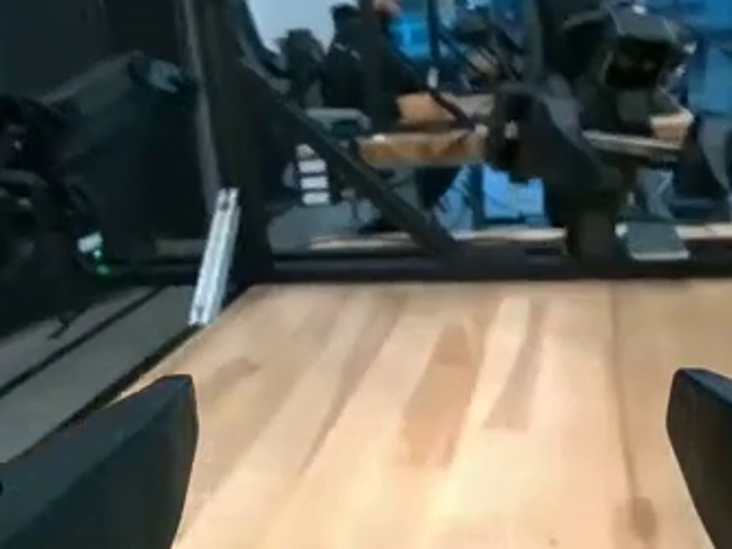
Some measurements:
**Question:** Can you see whether point <129, 87> or point <567, 76> is farther from the camera?
**Answer:** point <129, 87>

**Question:** Can you see whether point <514, 271> or point <49, 481> is farther from the camera?
**Answer:** point <514, 271>

**Question:** Can you see whether point <67, 353> or point <593, 512> is farther from the camera?
**Answer:** point <67, 353>

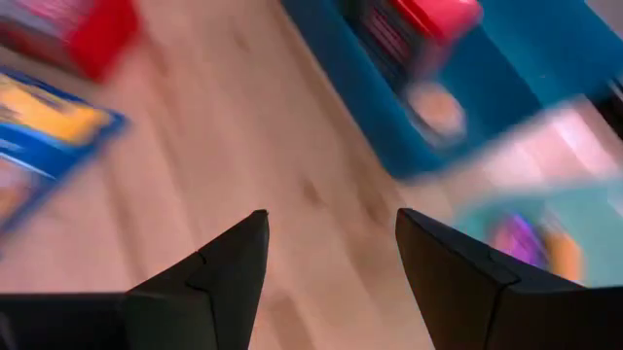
**Question:** Can you see whether point <442, 228> or point <315, 41> is farther from the camera?
**Answer:** point <315, 41>

**Question:** Can you see whether point <396, 79> or point <343, 41> is farther from the camera?
**Answer:** point <396, 79>

**Question:** Can you see whether point <537, 34> or point <56, 276> is farther from the camera?
**Answer:** point <537, 34>

